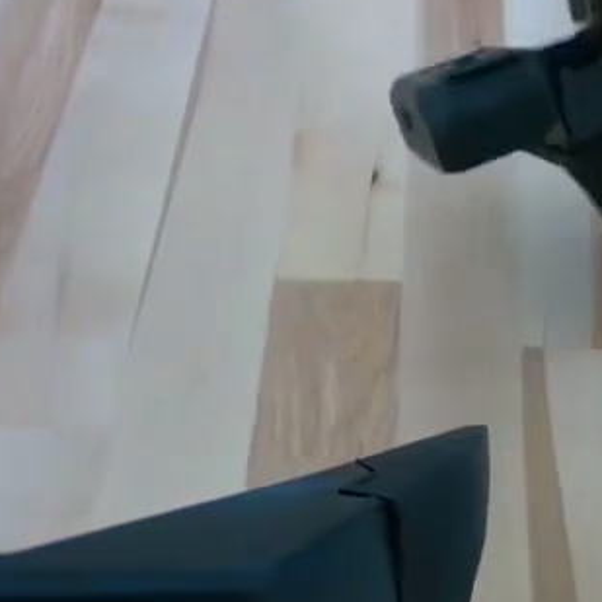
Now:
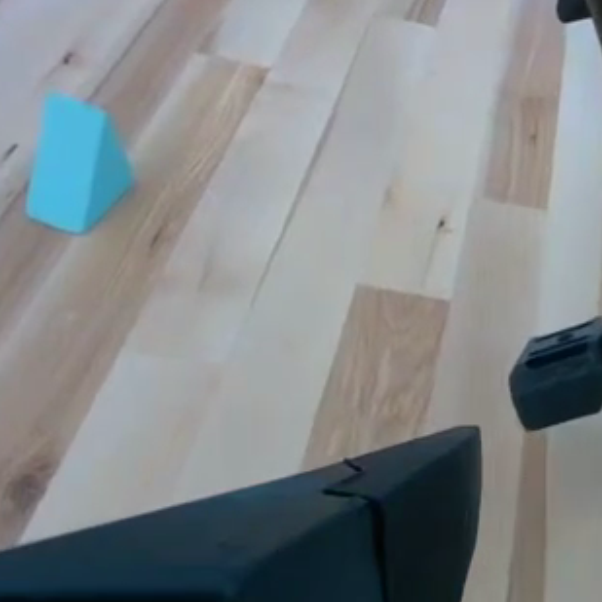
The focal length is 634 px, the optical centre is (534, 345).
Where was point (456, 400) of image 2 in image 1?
[432, 414]
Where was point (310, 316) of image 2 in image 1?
[218, 333]
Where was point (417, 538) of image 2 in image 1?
on the gripper
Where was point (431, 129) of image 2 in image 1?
[342, 45]
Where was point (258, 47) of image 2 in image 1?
out of view
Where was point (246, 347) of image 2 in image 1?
[135, 392]
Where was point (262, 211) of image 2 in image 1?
[128, 193]
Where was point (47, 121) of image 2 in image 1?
out of view
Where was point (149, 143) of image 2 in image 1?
out of view
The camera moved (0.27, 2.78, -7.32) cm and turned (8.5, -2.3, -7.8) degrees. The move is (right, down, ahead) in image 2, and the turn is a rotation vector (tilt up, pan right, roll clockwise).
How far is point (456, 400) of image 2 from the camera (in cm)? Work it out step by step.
Same point in image 1: (432, 414)
Lens distortion: small
With the camera's turn undone = (432, 414) rotated by (-8.5, 2.3, 7.8) degrees = (441, 497)
Shift in y = 497 - 400 = 97 px
Pixels from centre = 497 - 345 = 152 px
Depth = (focal length * move down - pixels from centre * move ahead) / shift = (634 * 2.78 - 152 * (-7.32)) / 97 = (1762.52 - (-1112.64)) / 97 = 2875.16 / 97 = 29.6 cm
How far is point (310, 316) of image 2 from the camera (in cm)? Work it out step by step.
Same point in image 1: (218, 333)
Lens distortion: small
With the camera's turn undone = (218, 333) rotated by (-8.5, 2.3, 7.8) degrees = (246, 386)
Shift in y = 386 - 316 = 70 px
Pixels from centre = 386 - 345 = 41 px
Depth = (focal length * move down - pixels from centre * move ahead) / shift = (634 * 2.78 - 41 * (-7.32)) / 70 = (1762.52 - (-300.12)) / 70 = 2062.64 / 70 = 29.5 cm
